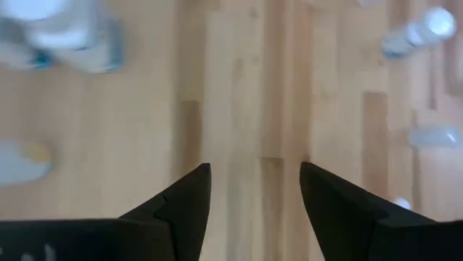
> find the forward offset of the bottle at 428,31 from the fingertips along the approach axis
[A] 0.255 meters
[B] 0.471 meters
A
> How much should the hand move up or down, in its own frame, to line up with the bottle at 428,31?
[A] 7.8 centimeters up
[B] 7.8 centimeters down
A
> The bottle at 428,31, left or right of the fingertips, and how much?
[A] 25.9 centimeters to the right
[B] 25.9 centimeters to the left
A
